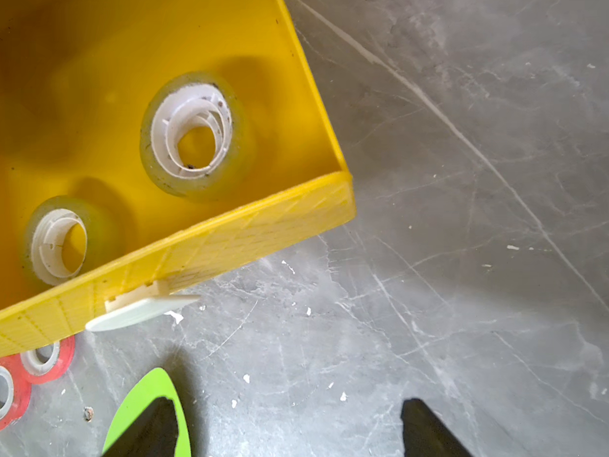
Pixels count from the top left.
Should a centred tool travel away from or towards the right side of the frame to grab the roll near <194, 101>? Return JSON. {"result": "away from"}
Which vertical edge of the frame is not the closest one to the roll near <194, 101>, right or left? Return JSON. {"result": "right"}
